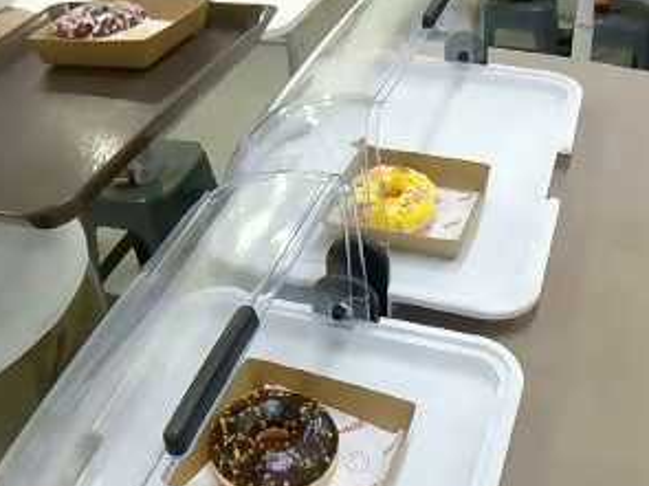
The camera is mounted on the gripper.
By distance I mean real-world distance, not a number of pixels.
Euclidean the spot at (311, 366)–the spot at (309, 436): 89 mm
range to the spot at (249, 16): 767 mm
3D dist the spot at (141, 27) to the spot at (42, 313): 351 mm
distance from camera to the spot at (309, 436): 551 mm
